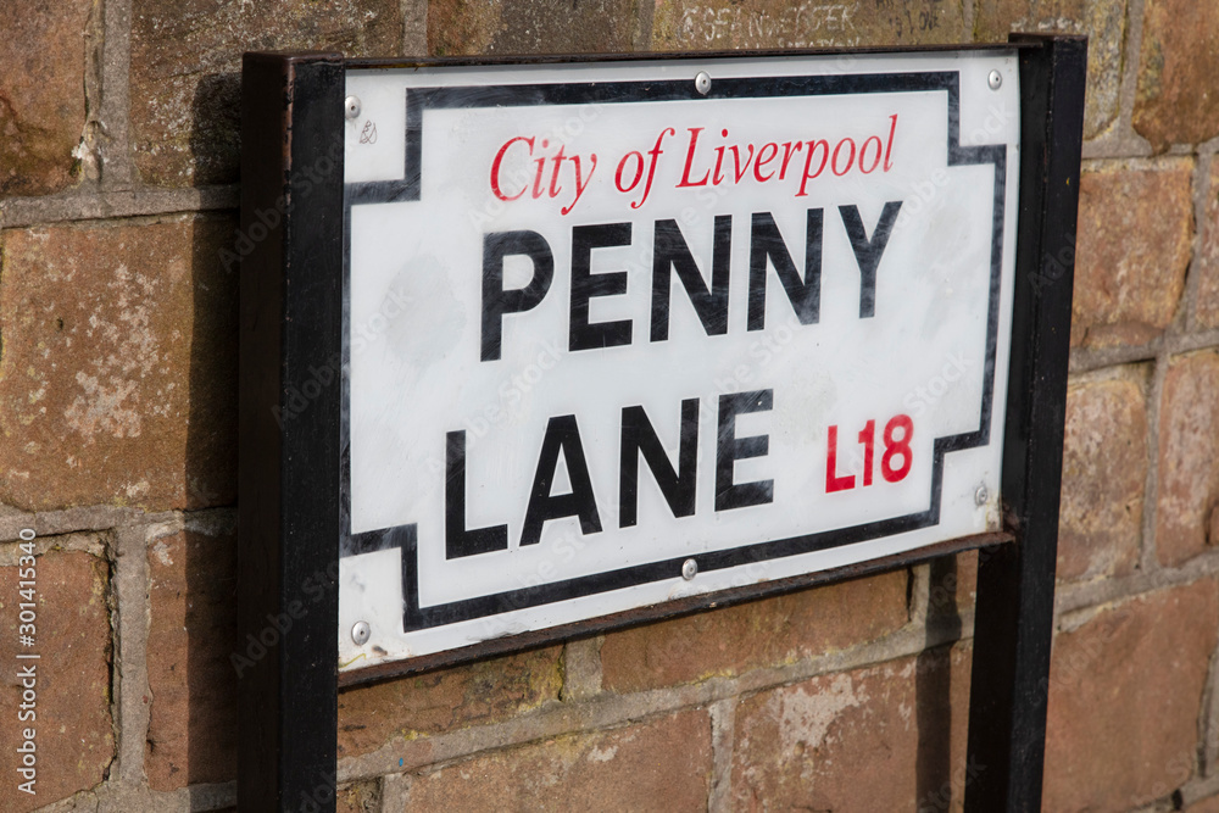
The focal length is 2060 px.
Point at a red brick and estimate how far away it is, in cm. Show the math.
Location: (755, 634)
Edge pixels: (604, 668), (903, 600)
Span in pixels = sqrt((903 - 604)**2 + (668 - 600)**2) = 307 px
Physical span ~ 29.0 cm
Distance from the camera = focal length * physical span / span in pixels = 2060 * 29.0 / 307 = 194.6 cm
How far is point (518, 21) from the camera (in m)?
1.683
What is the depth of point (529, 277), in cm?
163.1
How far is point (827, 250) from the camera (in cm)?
179.0
